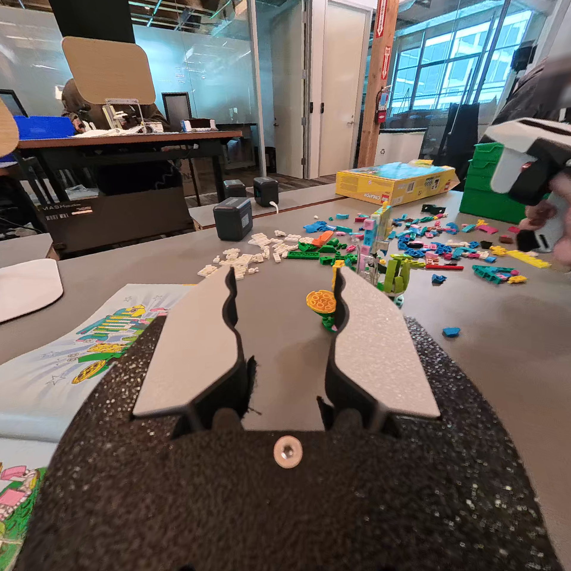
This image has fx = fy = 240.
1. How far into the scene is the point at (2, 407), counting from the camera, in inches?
6.4 in.
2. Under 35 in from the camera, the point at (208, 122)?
No.
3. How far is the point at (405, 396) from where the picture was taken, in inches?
2.5 in.
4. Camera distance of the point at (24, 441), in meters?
0.152 m.
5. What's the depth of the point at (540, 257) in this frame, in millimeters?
348 mm.
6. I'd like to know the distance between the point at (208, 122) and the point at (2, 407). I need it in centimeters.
206.3 cm.
